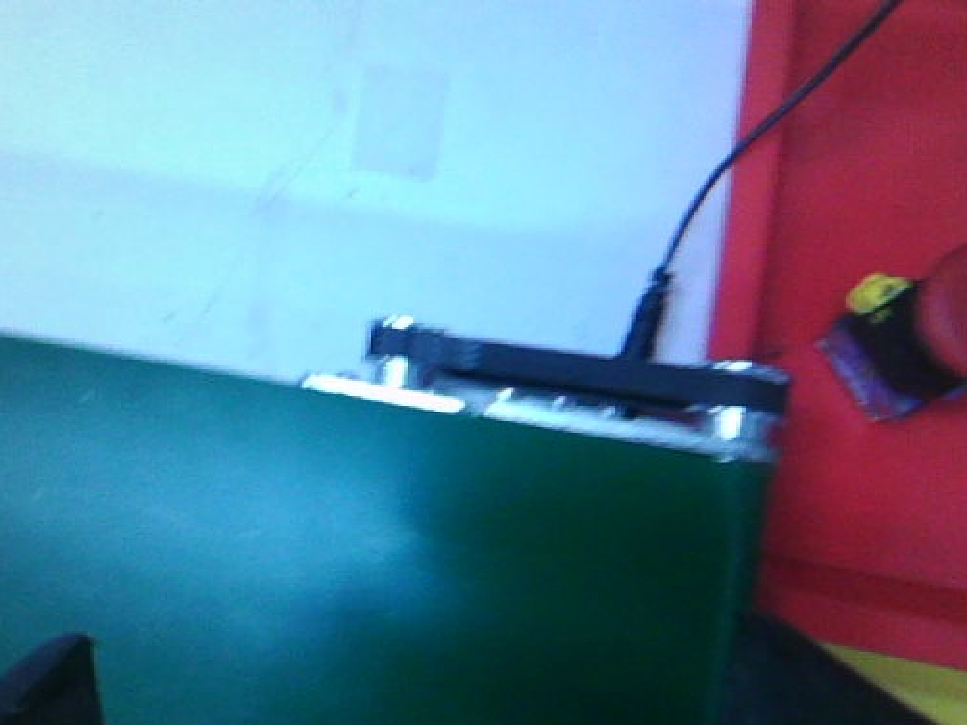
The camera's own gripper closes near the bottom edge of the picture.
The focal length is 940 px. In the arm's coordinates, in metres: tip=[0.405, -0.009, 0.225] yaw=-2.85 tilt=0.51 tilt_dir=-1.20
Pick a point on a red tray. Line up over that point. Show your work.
Red tray: pixel (898, 520)
Spot straight below the gripper: (451, 637)
Offset right in the picture ≈ 0.145 m
Offset up in the picture ≈ 0.033 m
Picture right, in the arm's axes = (cos(yaw), sin(yaw)) = (cos(-2.85), sin(-2.85)) = (-0.958, -0.287)
Picture up, in the arm's axes = (-sin(yaw), cos(yaw)) = (0.287, -0.958)
Move = offset right × picture right + offset up × picture up = 0.145 × (-0.958, -0.287) + 0.033 × (0.287, -0.958) = (-0.129, -0.073) m
Target = tip + move = (0.405, -0.009) + (-0.129, -0.073) = (0.276, -0.082) m
Length of the move = √((-0.129)² + (-0.073)²) = 0.148 m
Already lined up (within 0.02 m)? 0.148 ≥ 0.02, so no
